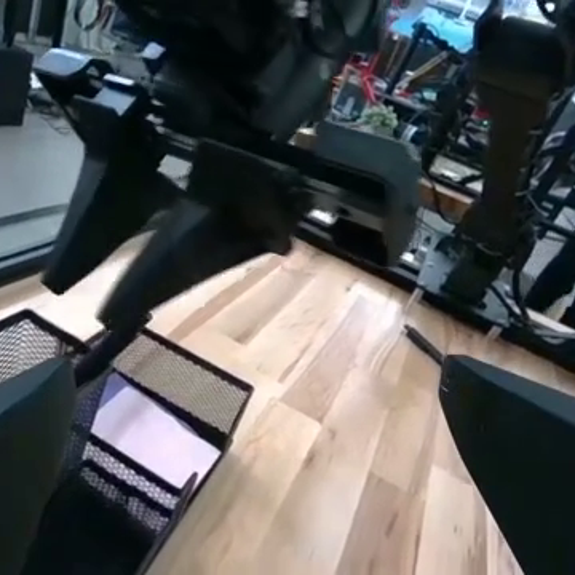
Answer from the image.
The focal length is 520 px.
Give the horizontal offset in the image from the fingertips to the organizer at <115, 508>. left by 65 millimetres
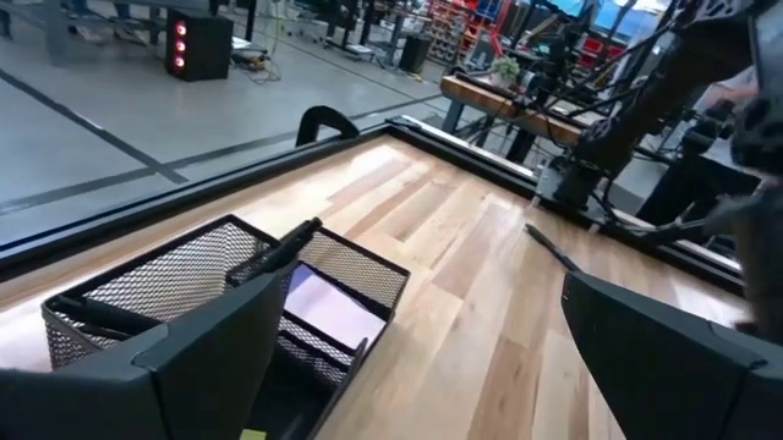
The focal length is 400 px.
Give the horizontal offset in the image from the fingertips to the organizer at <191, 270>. left by 122 millimetres
